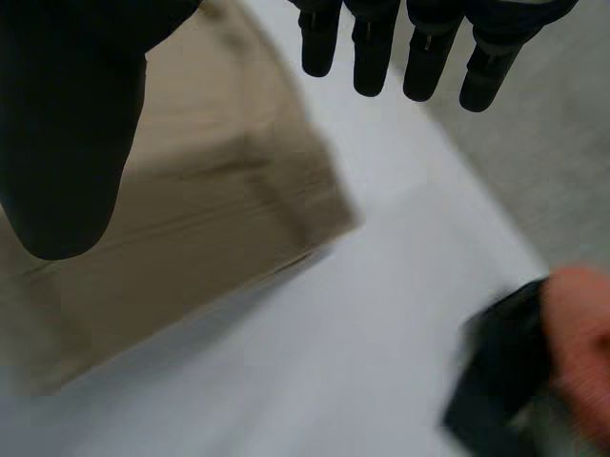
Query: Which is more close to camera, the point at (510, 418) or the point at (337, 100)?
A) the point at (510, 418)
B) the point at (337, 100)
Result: A) the point at (510, 418)
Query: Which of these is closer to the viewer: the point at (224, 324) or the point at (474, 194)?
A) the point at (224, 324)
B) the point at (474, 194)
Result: A) the point at (224, 324)
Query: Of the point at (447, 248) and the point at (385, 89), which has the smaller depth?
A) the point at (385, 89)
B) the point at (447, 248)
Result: B) the point at (447, 248)
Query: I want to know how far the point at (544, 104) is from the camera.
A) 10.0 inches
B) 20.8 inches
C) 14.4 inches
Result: B) 20.8 inches
